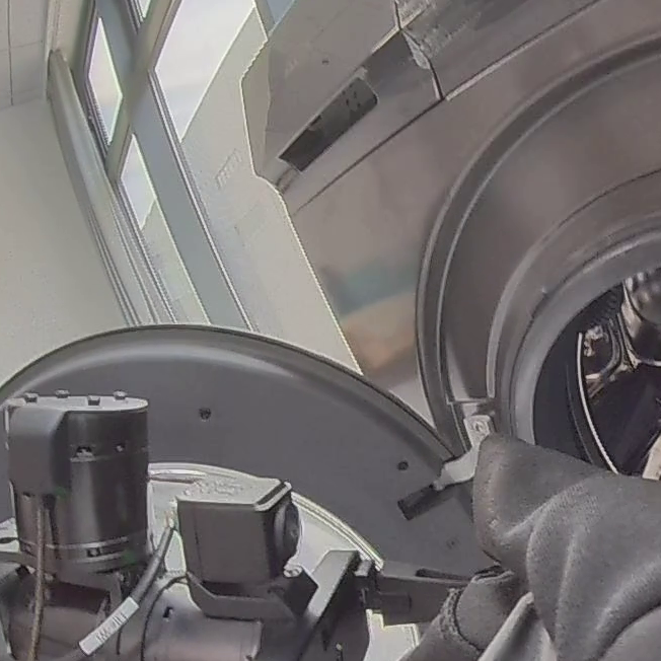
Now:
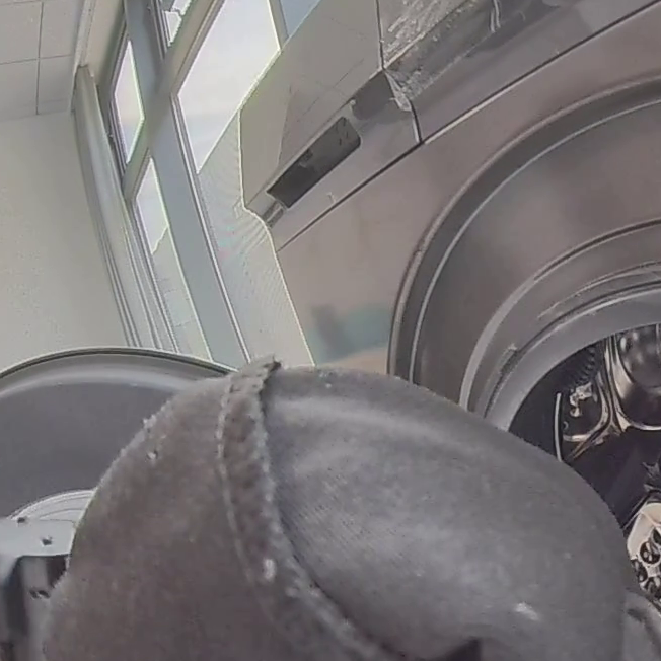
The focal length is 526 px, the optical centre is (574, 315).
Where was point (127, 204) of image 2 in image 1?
[112, 183]
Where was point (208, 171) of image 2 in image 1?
[191, 141]
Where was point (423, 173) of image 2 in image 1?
[444, 130]
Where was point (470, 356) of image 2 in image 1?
[498, 304]
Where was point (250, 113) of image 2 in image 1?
[252, 81]
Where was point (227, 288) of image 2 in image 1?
[222, 259]
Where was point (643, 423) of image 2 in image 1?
[654, 359]
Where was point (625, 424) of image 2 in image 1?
[636, 361]
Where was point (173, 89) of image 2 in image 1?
[150, 63]
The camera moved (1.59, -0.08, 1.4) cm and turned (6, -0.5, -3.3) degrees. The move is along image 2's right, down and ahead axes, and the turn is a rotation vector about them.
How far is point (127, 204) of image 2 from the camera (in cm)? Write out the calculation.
Same point in image 1: (112, 183)
Lens distortion: too large to triangulate
Estimated depth ≈ 281.6 cm
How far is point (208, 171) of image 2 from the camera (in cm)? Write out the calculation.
Same point in image 1: (191, 141)
Lens distortion: too large to triangulate
Estimated depth ≈ 203.5 cm
